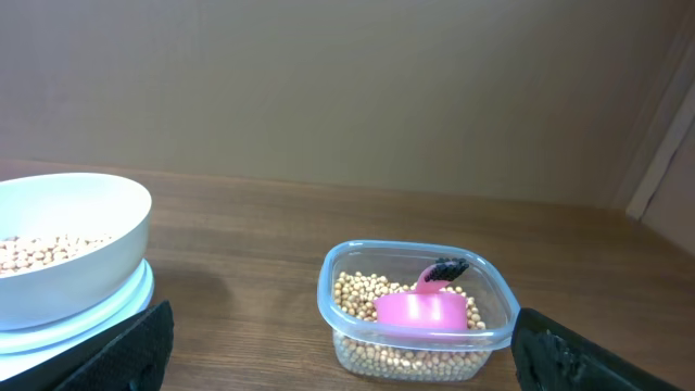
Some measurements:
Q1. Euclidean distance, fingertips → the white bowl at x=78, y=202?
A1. 36.7 cm

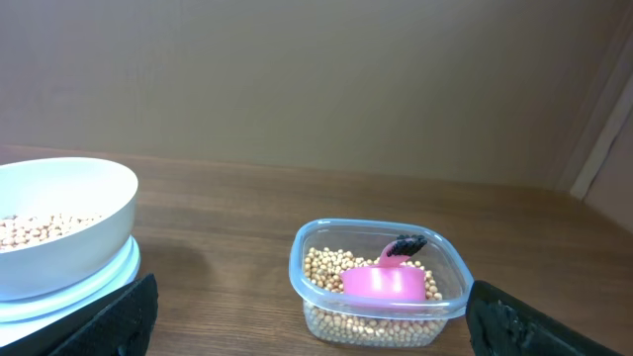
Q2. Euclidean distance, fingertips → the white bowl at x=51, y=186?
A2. 37.4 cm

